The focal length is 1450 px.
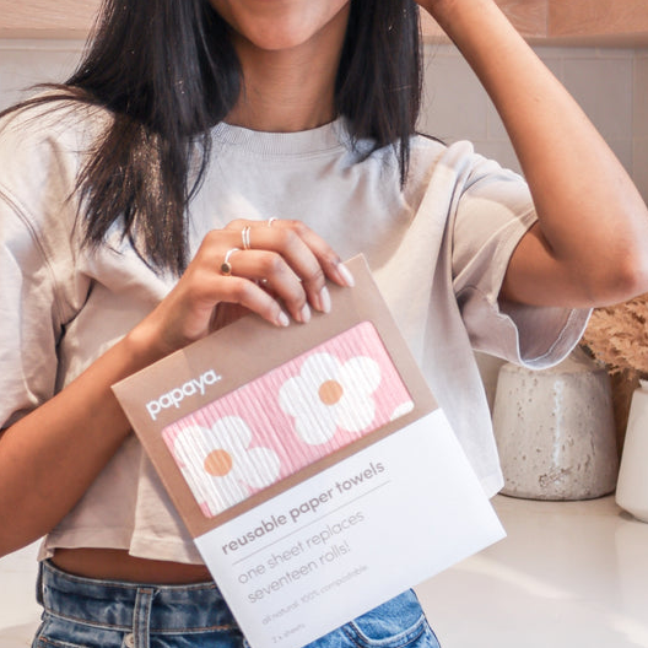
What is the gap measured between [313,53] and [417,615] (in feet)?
1.56

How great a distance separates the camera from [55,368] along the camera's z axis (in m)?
1.09

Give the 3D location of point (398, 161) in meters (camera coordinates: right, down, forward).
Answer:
(0.06, -0.14, 1.22)

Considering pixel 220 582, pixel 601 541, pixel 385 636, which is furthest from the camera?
pixel 601 541

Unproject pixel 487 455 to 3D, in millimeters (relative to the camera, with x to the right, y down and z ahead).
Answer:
(136, 109, 1218)

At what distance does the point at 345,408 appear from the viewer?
998 mm

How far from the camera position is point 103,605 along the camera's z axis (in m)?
1.09

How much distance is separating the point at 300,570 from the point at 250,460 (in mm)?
85

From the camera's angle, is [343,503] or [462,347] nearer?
[343,503]

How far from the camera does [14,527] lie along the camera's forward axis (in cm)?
106

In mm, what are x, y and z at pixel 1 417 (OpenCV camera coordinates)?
(-232, 68, 1038)

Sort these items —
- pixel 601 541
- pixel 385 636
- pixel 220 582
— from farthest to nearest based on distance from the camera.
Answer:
pixel 601 541 > pixel 385 636 > pixel 220 582

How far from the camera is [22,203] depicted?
105 cm

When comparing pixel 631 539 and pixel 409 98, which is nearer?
pixel 409 98

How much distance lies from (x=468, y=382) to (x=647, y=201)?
3.23ft

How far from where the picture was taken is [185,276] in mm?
978

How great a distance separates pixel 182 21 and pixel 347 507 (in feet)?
1.29

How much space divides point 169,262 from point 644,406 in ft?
2.91

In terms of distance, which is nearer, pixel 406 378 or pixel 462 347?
pixel 406 378

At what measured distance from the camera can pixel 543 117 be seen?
3.64ft

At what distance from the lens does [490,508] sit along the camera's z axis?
1053 millimetres

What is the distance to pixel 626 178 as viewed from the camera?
1.12 meters

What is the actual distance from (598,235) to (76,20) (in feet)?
2.37
